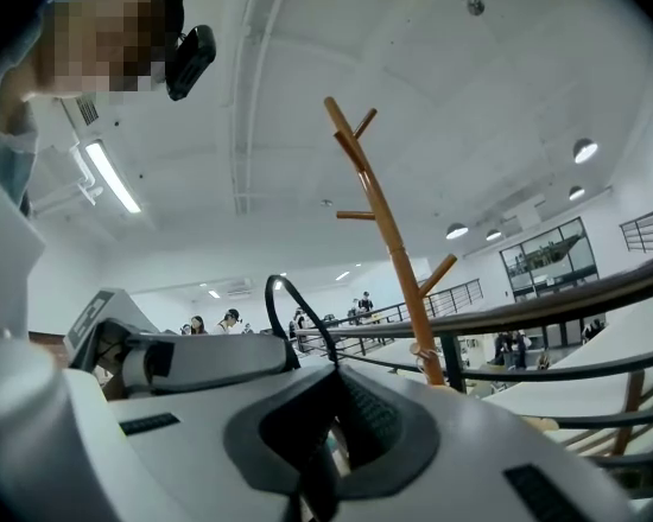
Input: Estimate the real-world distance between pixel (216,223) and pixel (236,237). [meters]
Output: 0.46 m
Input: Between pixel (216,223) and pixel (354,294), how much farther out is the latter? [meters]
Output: 2.17 m
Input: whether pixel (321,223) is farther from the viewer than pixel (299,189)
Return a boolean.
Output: True
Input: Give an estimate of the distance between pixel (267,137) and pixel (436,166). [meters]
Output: 3.00 m
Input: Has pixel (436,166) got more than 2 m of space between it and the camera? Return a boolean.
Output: True
